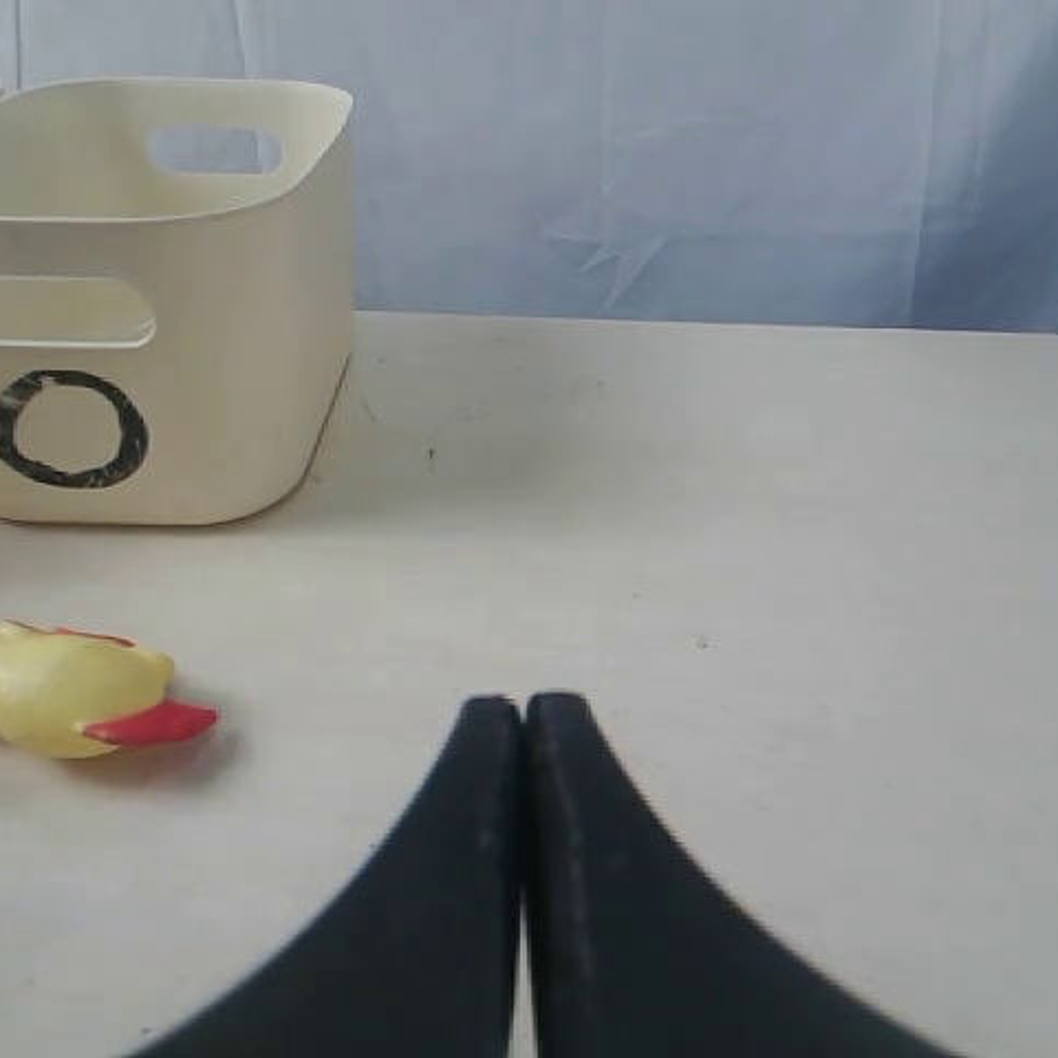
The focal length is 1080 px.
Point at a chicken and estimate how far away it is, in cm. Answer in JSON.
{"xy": [69, 695], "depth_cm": 34.8}
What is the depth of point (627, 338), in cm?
66.4
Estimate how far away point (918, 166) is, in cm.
75.8
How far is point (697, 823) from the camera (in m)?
0.349
